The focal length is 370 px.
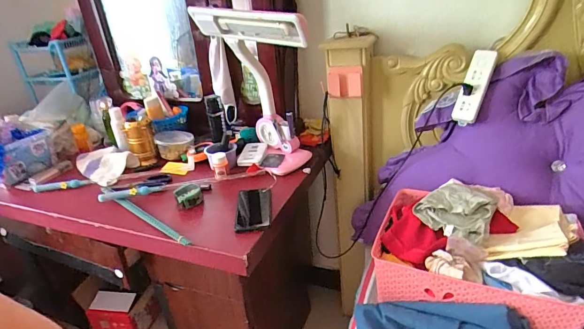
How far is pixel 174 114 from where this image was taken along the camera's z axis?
120.3cm

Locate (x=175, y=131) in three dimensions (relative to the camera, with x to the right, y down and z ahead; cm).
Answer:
(-36.2, -10.1, 114.3)

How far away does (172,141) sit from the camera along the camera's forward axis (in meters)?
1.107

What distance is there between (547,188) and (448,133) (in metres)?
0.261

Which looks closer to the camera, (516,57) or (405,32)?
(516,57)

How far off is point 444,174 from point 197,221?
0.660m

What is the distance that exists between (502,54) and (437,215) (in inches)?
16.39

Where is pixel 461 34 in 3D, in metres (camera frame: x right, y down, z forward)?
(0.464, -0.355, 1.007)

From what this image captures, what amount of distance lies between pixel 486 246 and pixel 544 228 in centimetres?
13.5

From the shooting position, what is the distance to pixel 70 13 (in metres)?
1.375

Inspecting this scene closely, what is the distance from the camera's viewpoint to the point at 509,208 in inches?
33.85

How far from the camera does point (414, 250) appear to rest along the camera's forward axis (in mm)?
786

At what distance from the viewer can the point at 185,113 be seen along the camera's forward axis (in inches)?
48.37

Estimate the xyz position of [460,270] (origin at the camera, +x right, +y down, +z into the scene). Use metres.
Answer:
(0.324, 0.205, 0.709)

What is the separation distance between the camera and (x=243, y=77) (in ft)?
3.684

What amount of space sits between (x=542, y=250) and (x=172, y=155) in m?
0.950

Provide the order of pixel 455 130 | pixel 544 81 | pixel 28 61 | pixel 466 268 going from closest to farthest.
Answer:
pixel 466 268
pixel 544 81
pixel 455 130
pixel 28 61

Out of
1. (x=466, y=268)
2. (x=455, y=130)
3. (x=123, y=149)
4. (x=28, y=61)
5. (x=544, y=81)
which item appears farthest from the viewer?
(x=28, y=61)

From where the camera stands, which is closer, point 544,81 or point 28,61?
point 544,81

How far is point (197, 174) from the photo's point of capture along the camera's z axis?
1012 mm

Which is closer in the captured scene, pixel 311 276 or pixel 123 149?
pixel 123 149

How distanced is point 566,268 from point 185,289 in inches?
33.91

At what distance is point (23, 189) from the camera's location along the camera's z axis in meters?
1.041
